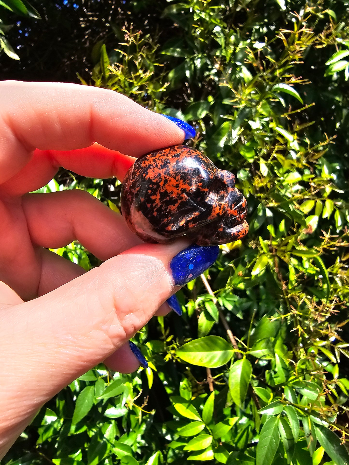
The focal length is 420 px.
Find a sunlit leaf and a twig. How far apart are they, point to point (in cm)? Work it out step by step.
Sunlit leaf: at (206, 351), depth: about 31.2 cm
Twig: at (222, 317), depth: about 35.1 cm
Offset in the image plane: about 2.4 cm
Depth offset = 35.1 - 31.2 = 3.9 cm
Straight-line distance = sqrt(offset in the image plane^2 + depth offset^2) = sqrt(2.4^2 + 3.9^2) = 4.6 cm
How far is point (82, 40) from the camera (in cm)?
46.2
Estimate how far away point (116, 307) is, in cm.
24.4
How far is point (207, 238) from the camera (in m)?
0.276
